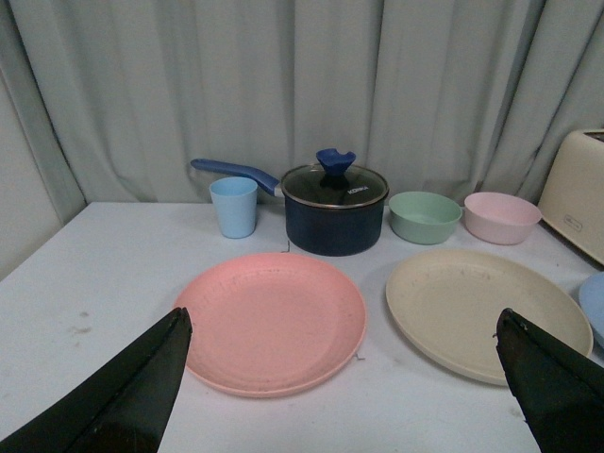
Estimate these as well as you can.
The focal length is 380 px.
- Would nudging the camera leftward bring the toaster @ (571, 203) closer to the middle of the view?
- No
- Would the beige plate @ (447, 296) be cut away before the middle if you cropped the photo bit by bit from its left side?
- No
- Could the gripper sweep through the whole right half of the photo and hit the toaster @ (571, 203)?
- Yes
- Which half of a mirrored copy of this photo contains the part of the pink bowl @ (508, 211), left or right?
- Left
